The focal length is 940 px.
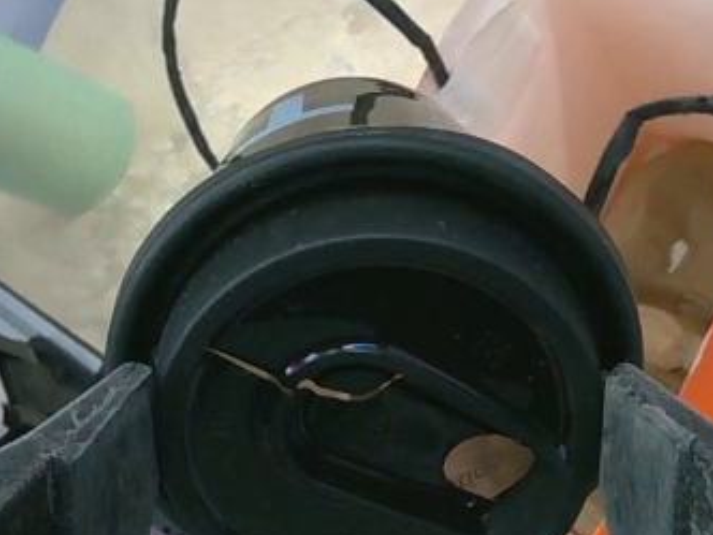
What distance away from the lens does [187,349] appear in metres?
0.14

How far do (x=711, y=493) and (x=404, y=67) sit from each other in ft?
1.81

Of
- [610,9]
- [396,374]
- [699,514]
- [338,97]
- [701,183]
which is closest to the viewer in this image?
[699,514]

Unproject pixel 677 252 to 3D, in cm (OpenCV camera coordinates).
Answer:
(17.9, -0.8, 51.5)

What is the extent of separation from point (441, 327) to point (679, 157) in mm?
398

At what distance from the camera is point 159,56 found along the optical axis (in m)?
0.73

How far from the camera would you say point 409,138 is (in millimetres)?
139

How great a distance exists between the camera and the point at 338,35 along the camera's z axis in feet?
2.15

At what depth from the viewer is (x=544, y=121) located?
13.58 inches

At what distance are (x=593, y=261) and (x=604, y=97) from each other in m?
0.24

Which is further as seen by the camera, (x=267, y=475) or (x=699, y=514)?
(x=267, y=475)

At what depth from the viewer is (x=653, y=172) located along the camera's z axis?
0.50m

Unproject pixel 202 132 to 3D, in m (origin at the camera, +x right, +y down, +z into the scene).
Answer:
(-0.112, -0.099, 0.693)

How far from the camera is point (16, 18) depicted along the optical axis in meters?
0.81

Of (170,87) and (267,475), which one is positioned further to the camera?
(170,87)

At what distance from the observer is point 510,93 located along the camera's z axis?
328mm

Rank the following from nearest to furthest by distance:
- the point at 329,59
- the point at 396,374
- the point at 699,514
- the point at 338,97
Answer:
the point at 699,514 < the point at 396,374 < the point at 338,97 < the point at 329,59

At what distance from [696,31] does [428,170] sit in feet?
0.69

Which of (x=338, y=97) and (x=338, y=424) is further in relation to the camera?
(x=338, y=97)

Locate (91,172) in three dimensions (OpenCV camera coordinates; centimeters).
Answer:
(-19.6, -7.0, 70.2)

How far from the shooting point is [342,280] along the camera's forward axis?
13.8 centimetres

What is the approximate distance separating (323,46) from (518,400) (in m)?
0.55
